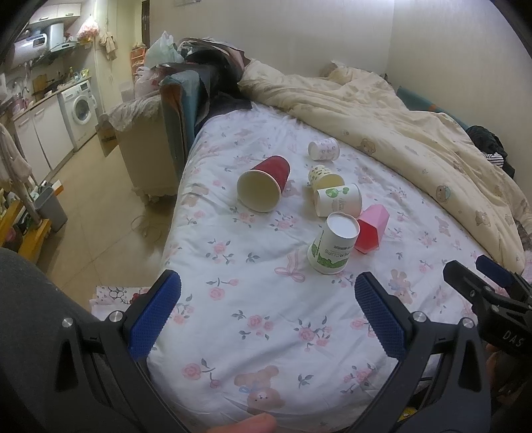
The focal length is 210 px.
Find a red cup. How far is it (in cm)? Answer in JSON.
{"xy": [261, 187], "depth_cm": 36.2}
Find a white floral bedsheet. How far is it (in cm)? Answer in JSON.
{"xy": [259, 332], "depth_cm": 22.6}
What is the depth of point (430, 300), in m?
0.256
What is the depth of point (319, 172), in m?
0.414
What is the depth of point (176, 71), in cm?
58.0
